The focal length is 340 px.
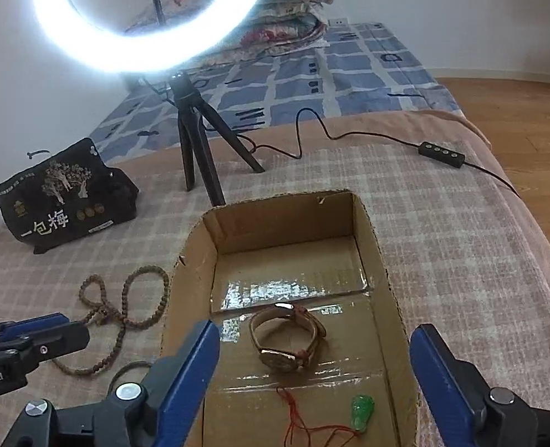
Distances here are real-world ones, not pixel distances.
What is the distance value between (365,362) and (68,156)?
452mm

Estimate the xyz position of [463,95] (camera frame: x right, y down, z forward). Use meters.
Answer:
(0.848, -0.604, 1.318)

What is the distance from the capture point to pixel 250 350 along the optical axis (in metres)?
0.29

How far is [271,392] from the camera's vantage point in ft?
0.84

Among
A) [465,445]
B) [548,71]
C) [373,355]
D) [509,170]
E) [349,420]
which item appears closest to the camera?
[465,445]

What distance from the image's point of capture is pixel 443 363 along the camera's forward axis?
0.08 meters

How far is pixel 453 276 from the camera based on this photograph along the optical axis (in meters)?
0.30

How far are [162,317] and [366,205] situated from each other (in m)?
0.27

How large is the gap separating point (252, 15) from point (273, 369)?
1.08 metres

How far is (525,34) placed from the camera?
1208mm

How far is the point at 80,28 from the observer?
0.920 ft

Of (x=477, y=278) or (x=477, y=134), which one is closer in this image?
(x=477, y=278)

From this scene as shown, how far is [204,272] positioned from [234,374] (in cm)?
11.2

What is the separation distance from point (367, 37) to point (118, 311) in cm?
122.1

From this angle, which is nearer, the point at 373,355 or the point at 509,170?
the point at 373,355

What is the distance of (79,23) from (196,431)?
412 mm

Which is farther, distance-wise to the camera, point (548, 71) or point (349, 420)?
point (548, 71)

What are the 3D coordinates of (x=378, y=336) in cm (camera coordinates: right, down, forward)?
(8.8, 9.7, 27.2)

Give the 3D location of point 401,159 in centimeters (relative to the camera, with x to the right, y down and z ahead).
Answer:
(18.0, -9.2, 45.9)

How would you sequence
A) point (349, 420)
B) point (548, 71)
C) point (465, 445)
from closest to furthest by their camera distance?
1. point (465, 445)
2. point (349, 420)
3. point (548, 71)

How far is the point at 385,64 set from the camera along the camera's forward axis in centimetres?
84.7

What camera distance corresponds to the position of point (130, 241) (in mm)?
457

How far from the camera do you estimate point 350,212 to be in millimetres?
345
